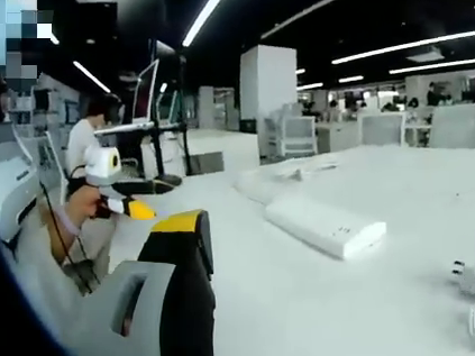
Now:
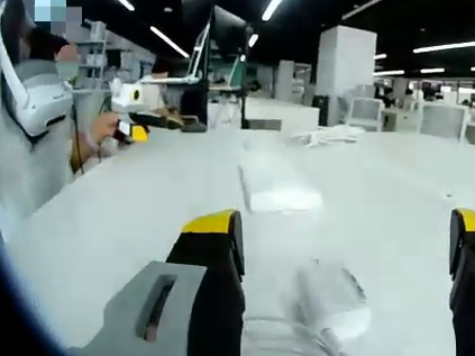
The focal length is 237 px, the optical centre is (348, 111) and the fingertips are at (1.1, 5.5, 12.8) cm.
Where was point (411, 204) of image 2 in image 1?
[436, 210]
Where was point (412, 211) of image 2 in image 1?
[442, 215]
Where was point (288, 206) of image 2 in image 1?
[367, 243]
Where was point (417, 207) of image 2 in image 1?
[442, 211]
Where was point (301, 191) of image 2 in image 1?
[368, 225]
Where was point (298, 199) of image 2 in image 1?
[373, 234]
